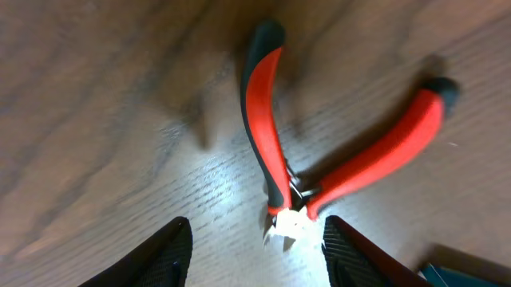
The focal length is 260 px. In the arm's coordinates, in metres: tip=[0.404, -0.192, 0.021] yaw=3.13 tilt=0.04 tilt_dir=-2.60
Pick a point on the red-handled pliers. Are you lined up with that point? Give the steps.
Red-handled pliers: pixel (267, 128)
Spot straight below the gripper: (250, 187)
Offset right in the image ≈ 0.007 m
Offset up in the image ≈ 0.035 m
Image right, in the arm's axes = (cos(yaw), sin(yaw)) = (cos(3.13), sin(3.13)) = (-1.000, 0.012)
Image up, in the arm's axes = (-sin(yaw), cos(yaw)) = (-0.012, -1.000)
Move = offset right × image right + offset up × image up = 0.007 × (-1.000, 0.012) + 0.035 × (-0.012, -1.000) = (-0.007, -0.035) m
Goal = tip + move = (0.404, -0.192) + (-0.007, -0.035) = (0.397, -0.227) m
Distance to move = √((-0.007)² + (-0.035)²) = 0.036 m
Lined up (within 0.02 m)? 0.036 ≥ 0.02, so no
